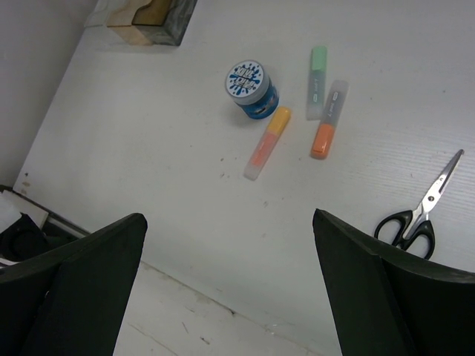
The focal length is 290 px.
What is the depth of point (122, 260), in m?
0.120
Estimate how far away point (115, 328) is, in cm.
11.3
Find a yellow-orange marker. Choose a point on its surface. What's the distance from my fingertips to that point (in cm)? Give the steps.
Where the fingertips would meet: pixel (228, 218), depth ≈ 14.9 cm
Yellow-orange marker: pixel (280, 118), depth ≈ 44.5 cm
Forward = object depth - fingertip depth = 44.5 - 14.9 = 29.6 cm
Right of the fingertips ≈ 6.9 cm
Down from the fingertips ≈ -11.3 cm
Total distance = sqrt(forward^2 + right^2 + down^2) = sqrt(29.6^2 + 6.9^2 + (-11.3)^2) = 32.4 cm
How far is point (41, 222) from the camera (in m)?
0.621
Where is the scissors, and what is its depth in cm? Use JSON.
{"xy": [414, 222], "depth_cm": 35.1}
